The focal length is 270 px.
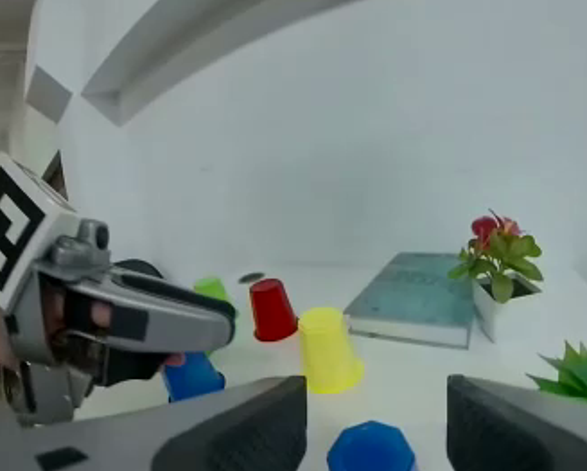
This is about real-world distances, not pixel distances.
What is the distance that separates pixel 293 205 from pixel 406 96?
355 mm

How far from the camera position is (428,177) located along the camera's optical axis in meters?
0.463

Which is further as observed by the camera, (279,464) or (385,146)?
(385,146)

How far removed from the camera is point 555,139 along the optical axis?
30.6 cm

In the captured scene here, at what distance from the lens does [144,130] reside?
98.9 centimetres

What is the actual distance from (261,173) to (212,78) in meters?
0.313

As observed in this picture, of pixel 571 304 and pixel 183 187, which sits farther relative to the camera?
pixel 183 187

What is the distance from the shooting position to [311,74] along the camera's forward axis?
1.805 ft

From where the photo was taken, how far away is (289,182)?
0.655 m

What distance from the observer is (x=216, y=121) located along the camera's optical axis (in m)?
0.750

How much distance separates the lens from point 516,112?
0.337m

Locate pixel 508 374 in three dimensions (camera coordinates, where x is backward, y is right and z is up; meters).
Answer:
(-0.200, 0.212, -0.147)

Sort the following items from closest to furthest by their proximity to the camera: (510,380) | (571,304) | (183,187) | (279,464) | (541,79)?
(279,464) < (510,380) < (571,304) < (541,79) < (183,187)

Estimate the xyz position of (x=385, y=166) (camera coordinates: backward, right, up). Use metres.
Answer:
(-0.509, 0.176, 0.140)

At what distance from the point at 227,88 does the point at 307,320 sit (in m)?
0.662

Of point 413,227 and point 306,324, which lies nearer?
point 306,324

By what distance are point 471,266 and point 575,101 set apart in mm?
365

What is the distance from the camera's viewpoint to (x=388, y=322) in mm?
318

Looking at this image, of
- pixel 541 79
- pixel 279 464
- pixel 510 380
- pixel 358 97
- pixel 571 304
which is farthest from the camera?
pixel 358 97

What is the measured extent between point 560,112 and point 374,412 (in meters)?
0.534

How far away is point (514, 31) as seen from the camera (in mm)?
299

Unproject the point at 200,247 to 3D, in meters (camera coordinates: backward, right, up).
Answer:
(-0.948, -0.318, -0.038)

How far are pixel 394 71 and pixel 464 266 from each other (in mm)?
389
